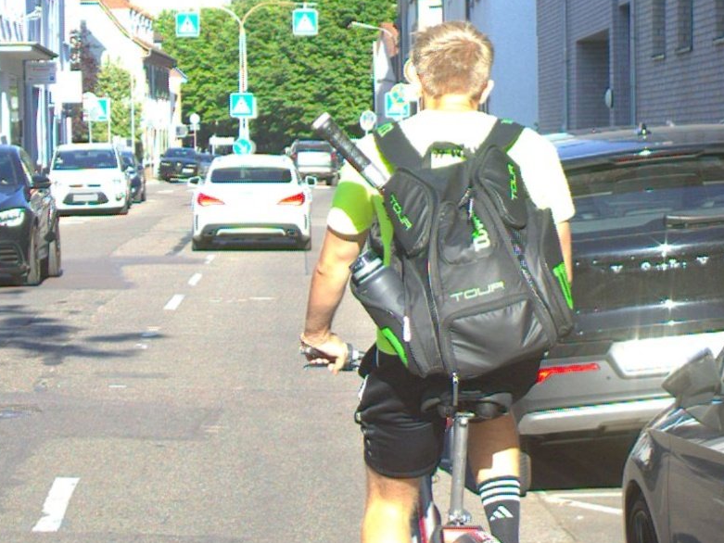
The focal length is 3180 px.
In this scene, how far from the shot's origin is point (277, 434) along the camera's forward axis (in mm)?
17747

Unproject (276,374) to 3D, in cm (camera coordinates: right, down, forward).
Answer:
(-59, 71, 2193)

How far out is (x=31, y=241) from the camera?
34903 mm

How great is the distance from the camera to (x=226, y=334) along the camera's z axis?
25.8 meters

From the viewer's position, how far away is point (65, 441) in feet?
55.9

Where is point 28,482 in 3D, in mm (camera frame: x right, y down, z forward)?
(-1568, 987, 14912)

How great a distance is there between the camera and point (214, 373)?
21.8m

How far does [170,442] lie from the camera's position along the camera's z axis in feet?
55.8

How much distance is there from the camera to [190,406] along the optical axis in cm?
1892

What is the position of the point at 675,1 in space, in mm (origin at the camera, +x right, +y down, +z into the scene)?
(4074, -3494, 41514)

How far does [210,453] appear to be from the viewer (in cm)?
1652

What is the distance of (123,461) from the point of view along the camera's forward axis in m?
15.8
